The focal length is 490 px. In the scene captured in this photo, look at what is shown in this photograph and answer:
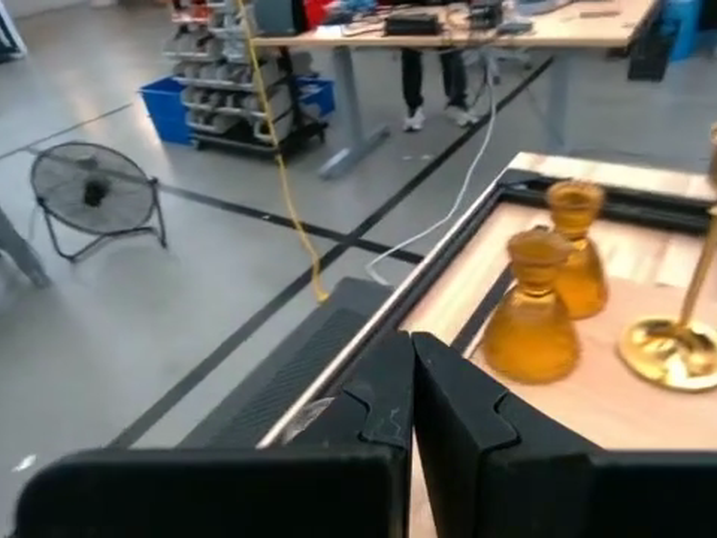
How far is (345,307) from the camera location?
900mm

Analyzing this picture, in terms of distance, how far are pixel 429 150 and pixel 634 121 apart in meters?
1.262

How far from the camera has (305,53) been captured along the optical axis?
3.155 m

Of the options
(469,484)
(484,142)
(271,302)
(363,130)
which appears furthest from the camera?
(363,130)

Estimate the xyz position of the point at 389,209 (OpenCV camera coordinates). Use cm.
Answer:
(16.2, -30.8, 253.4)

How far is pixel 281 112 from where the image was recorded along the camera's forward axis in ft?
10.284

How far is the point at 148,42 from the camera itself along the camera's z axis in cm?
559.9

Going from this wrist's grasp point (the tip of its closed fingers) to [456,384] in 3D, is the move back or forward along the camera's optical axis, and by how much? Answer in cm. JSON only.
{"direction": "back", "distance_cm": 3.2}

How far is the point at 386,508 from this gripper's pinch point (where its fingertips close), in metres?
0.074

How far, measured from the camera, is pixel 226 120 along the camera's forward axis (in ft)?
11.046

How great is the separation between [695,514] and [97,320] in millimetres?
2373

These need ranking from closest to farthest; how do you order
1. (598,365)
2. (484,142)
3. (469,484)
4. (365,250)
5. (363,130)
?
(469,484)
(598,365)
(365,250)
(484,142)
(363,130)

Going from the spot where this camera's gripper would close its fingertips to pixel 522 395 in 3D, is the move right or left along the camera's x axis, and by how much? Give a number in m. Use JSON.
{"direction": "right", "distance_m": 0.097}

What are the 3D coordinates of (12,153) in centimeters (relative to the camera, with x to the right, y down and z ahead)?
(-261.6, -87.6, 368.9)

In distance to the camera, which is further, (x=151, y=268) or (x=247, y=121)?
(x=247, y=121)

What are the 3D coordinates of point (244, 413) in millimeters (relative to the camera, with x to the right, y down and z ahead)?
(-174, 221, 740)

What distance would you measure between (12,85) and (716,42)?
6582 millimetres

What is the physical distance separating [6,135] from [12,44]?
7.005 feet

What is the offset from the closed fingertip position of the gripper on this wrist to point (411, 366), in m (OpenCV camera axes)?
(-0.003, -0.003, -0.023)

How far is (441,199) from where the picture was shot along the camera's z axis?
2531 mm

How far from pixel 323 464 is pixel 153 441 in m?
1.731

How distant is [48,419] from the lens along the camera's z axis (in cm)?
168.5

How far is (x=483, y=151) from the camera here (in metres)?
2.892

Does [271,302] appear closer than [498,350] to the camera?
No

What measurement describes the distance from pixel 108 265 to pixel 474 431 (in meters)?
2.714

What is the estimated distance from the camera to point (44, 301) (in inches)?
89.64

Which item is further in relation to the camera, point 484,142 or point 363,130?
point 363,130
